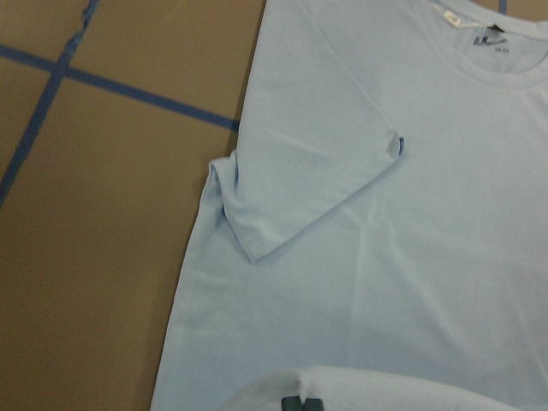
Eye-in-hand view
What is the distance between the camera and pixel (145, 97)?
335 mm
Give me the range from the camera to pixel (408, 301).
331 mm
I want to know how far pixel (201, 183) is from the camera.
324 mm
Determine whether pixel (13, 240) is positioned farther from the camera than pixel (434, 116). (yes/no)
No
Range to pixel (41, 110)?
315 mm
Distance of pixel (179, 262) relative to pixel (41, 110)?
164 mm
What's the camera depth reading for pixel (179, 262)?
304 mm
